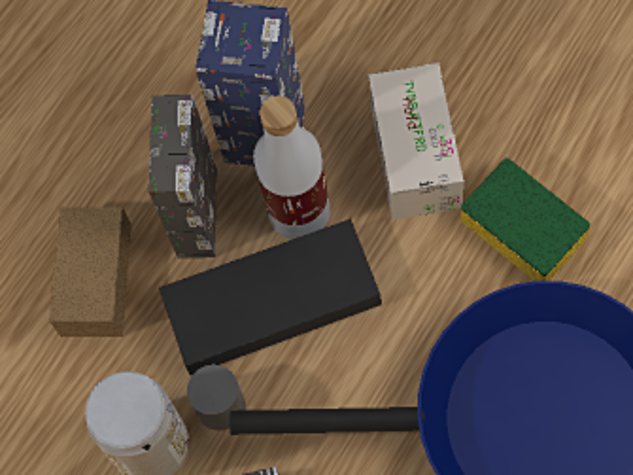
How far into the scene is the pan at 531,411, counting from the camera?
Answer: around 150 centimeters
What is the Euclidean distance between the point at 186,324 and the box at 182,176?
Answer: around 17 centimeters
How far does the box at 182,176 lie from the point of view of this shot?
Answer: around 142 centimeters
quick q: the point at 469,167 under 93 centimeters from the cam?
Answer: no
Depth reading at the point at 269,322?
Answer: around 151 centimeters
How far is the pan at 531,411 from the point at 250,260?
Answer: around 30 centimeters
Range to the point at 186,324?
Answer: around 152 centimeters
